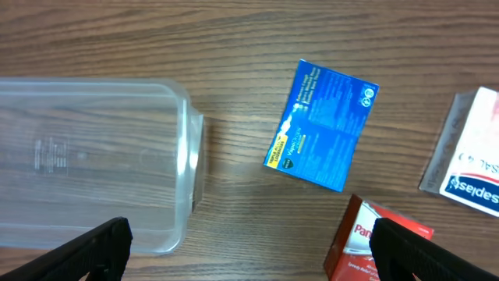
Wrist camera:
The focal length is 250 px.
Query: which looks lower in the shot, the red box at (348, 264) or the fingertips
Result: the red box at (348, 264)
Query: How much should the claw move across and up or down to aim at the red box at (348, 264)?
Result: 97 millimeters right and 139 millimeters down
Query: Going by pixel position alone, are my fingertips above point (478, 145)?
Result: no
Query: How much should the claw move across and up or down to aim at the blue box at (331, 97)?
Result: 82 millimeters right and 6 millimeters up
